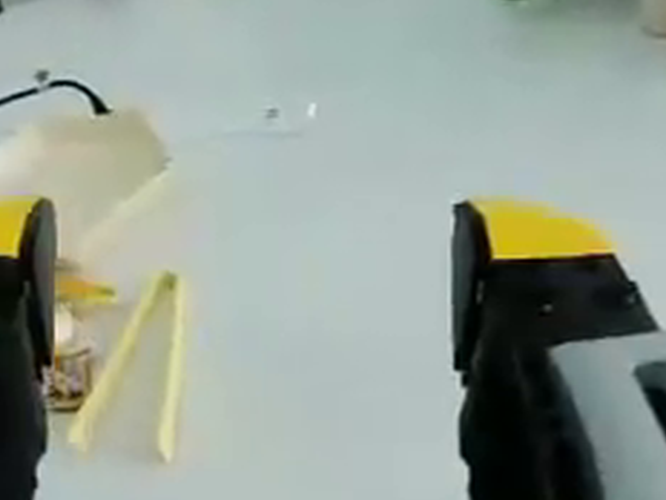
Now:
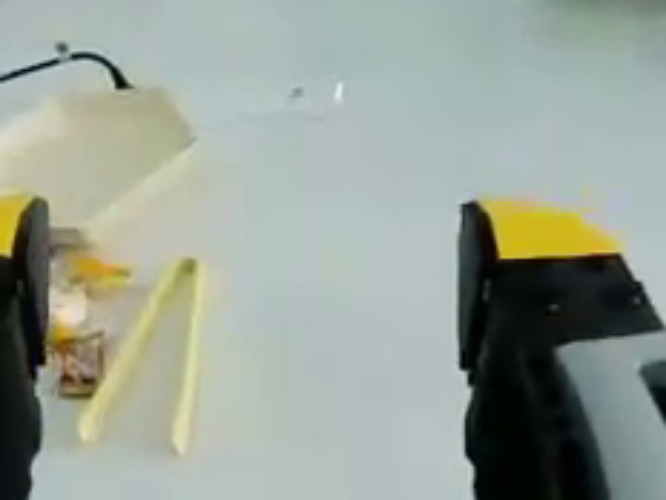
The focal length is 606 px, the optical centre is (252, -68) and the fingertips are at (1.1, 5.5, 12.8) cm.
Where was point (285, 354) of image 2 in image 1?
[264, 364]
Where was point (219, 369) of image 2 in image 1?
[201, 380]
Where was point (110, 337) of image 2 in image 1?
[96, 353]
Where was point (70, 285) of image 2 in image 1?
[57, 304]
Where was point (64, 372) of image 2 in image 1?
[53, 387]
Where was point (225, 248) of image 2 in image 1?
[203, 263]
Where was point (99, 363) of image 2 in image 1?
[86, 377]
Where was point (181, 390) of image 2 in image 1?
[165, 401]
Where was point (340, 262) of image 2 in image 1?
[315, 273]
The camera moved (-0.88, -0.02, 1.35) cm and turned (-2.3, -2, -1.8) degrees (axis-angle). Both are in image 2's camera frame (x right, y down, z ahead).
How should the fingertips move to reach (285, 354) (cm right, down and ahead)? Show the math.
Match in image 1: (264, 364)
Lens distortion: too large to triangulate
Estimated depth ≈ 25.1 cm
Right of the camera ≈ 1.7 cm
Down from the camera ≈ 21.3 cm
From the fingertips = (right, down, depth) - fingertips = (1.7, 21.3, 25.1) - (1.1, 5.5, 12.8) = (0.6, 15.8, 12.3) cm
Would closing now pinch that exact spot? no
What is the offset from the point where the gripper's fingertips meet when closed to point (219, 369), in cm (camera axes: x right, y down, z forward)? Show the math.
Match in image 1: (201, 380)
Lens distortion: too large to triangulate
Estimated depth ≈ 24.8 cm
Right of the camera ≈ -1.7 cm
Down from the camera ≈ 22.1 cm
From the fingertips = (right, down, depth) - fingertips = (-1.7, 22.1, 24.8) - (1.1, 5.5, 12.8) = (-2.8, 16.6, 12.0) cm
Would closing now pinch that exact spot? no
